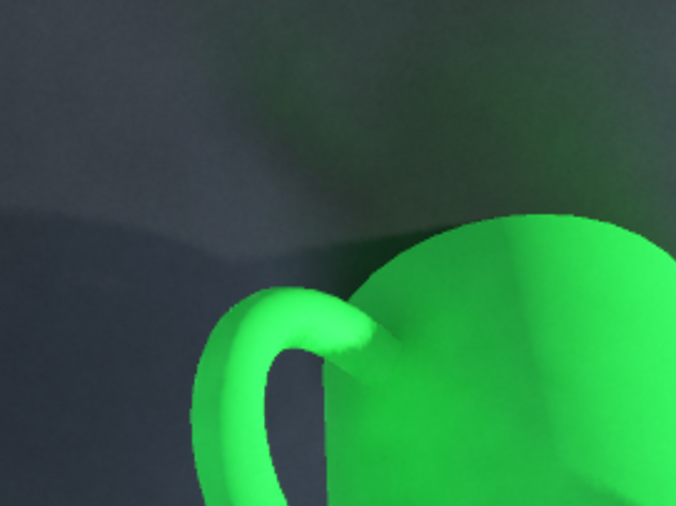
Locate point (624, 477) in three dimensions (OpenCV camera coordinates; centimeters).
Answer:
(4.0, 3.1, 15.9)

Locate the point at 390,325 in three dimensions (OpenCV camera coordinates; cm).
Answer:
(0.9, 1.3, 19.9)

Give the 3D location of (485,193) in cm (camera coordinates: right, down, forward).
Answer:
(2.6, -1.0, 20.3)

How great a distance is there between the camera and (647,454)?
0.162 metres

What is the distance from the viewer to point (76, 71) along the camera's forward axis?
0.185 m

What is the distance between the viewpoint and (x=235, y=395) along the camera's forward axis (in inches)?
6.05

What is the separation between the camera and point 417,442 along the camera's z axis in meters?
0.175

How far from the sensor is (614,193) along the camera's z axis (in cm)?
20.4

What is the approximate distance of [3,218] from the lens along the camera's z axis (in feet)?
0.665

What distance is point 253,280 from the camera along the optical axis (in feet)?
0.701

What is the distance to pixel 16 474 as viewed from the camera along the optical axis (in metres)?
0.246

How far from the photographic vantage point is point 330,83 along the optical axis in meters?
0.188
